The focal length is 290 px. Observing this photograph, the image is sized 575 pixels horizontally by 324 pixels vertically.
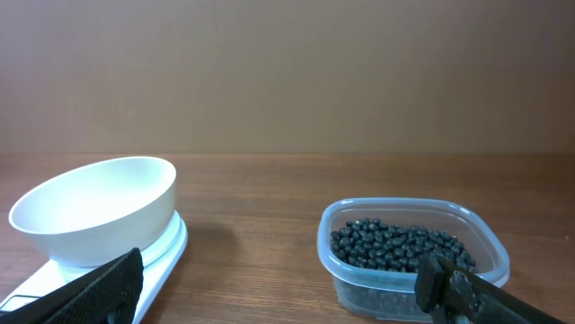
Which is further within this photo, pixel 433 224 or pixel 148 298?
pixel 433 224

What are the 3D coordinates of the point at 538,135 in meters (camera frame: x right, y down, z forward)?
(0.490, -0.050, 0.555)

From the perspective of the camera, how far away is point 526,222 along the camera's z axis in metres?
0.39

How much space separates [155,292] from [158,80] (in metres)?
0.46

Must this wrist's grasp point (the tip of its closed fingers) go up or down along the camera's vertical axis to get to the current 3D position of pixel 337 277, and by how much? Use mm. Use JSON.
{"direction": "down", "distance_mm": 66}

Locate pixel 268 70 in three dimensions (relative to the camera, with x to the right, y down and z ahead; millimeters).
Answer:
(-32, -179, 574)

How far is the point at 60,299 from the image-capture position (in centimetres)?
6.3

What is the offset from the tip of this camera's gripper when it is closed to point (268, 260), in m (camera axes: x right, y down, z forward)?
(-0.020, 0.087, 0.264)

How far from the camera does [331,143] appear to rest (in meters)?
0.62

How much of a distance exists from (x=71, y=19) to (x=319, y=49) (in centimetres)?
50.4

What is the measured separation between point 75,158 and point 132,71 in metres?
0.27

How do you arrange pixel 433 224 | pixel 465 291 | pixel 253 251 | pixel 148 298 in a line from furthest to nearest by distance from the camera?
pixel 253 251
pixel 433 224
pixel 148 298
pixel 465 291

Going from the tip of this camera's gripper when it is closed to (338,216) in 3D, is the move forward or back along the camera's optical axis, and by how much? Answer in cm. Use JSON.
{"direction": "forward", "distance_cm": 23.1}

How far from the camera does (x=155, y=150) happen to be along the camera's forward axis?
69.6 cm

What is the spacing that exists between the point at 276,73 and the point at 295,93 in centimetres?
5.4

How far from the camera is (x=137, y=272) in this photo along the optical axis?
9.2 centimetres

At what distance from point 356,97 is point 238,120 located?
9.84 inches

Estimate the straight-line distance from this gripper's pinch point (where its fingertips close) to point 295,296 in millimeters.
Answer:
241

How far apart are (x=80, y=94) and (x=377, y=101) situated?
65.4 centimetres

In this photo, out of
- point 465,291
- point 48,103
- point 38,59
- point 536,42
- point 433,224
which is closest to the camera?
point 465,291

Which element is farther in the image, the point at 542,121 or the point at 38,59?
the point at 38,59

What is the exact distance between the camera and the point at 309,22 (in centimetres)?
52.3

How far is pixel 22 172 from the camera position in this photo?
0.64 meters

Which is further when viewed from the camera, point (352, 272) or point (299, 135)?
point (299, 135)

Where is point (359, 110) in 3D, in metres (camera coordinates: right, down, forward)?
(0.151, -0.103, 0.583)

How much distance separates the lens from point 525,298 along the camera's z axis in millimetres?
290

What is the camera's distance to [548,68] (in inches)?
19.82
